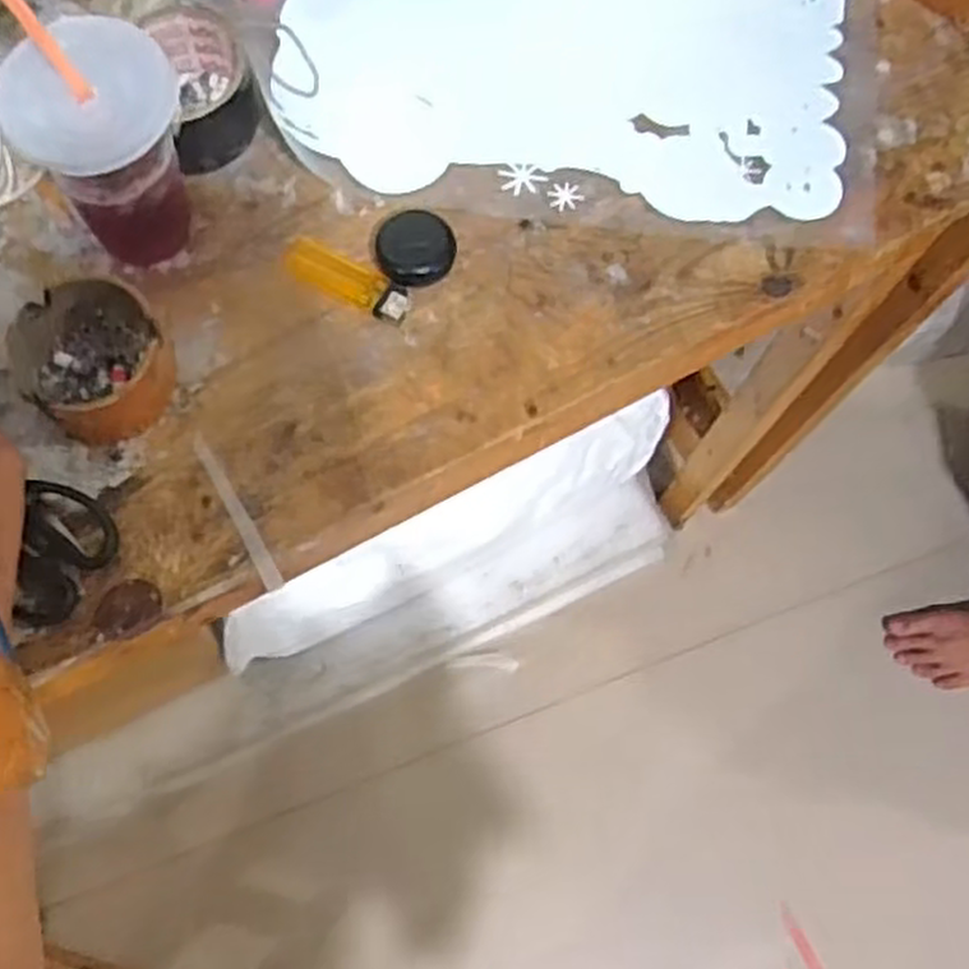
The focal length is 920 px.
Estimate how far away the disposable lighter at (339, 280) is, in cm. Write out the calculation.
Opposite edges: (285, 254), (409, 308)
Real size ≈ 8.3 cm
Apparent size = √((409 − 285)² + (308 − 254)²) = 135 px
Distance from the camera = focal length × real size / apparent size = 920 × 8.3 / 135 = 56.6 cm
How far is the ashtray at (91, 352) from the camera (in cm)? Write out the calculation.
Opposite edges: (92, 277), (92, 447)
Real size ≈ 10.0 cm
Apparent size = 447 − 277 = 170 px
Distance from the camera = focal length × real size / apparent size = 920 × 10.0 / 170 = 54.1 cm
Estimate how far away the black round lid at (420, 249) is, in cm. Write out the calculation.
Opposite edges: (372, 249), (457, 249)
Real size ≈ 5.2 cm
Apparent size = 457 − 372 = 85 px
Distance from the camera = focal length × real size / apparent size = 920 × 5.2 / 85 = 56.3 cm
